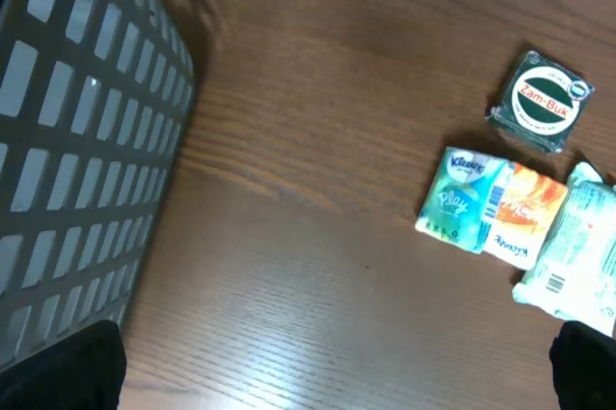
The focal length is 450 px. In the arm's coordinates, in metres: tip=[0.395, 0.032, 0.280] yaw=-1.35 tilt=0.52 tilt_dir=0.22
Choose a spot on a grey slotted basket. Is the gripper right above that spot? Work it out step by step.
Grey slotted basket: at (18, 164)
Spot straight below the gripper: (332, 251)
Offset right in the image ≈ -0.121 m
Offset up in the image ≈ 0.048 m
Image right, in the arm's axes = (cos(yaw), sin(yaw)) = (cos(-1.35), sin(-1.35)) = (0.219, -0.976)
Image up, in the arm's axes = (-sin(yaw), cos(yaw)) = (0.976, 0.219)
Move = offset right × image right + offset up × image up = -0.121 × (0.219, -0.976) + 0.048 × (0.976, 0.219) = (0.020, 0.129) m
New position = tip + move = (0.395, 0.032) + (0.020, 0.129) = (0.415, 0.161) m
Distance to move = √(0.020² + 0.129²) = 0.131 m
Lined up (within 0.02 m)? 0.131 ≥ 0.02, so no
